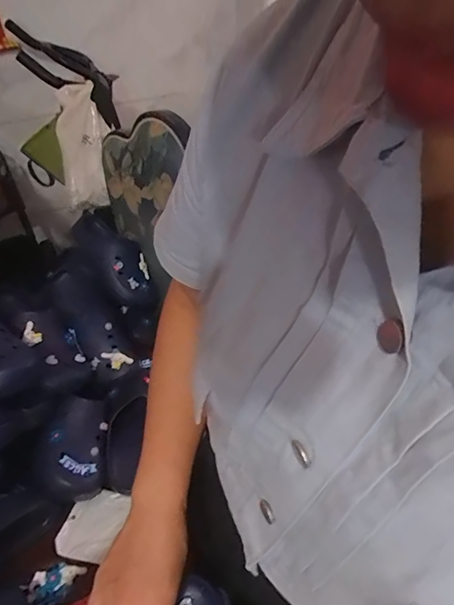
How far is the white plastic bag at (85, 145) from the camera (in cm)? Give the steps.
Opposite edges: (75, 84), (95, 206)
Real size ≈ 36.3 cm
Size in pixels = √((95 − 75)² + (206 − 84)²) = 124 px
Focal length ≈ 410 px
Depth = focal length × real size ÷ size in pixels = 410 × 36.3 ÷ 124 = 120.0 cm
